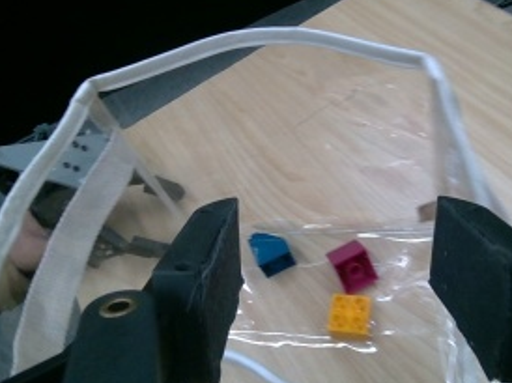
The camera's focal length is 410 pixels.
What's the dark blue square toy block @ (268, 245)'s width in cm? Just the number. 2.9
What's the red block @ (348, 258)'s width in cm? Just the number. 2.9
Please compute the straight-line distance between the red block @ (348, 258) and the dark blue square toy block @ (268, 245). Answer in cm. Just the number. 7.2
